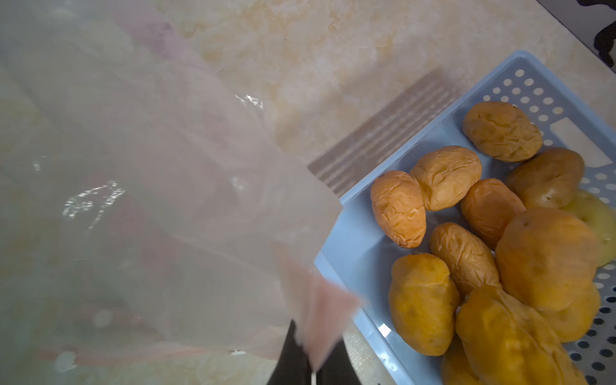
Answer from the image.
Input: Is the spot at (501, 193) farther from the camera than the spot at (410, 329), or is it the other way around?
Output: The spot at (501, 193).
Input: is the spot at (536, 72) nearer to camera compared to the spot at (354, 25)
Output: Yes.
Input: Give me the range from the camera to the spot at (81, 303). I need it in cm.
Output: 21.6 cm.
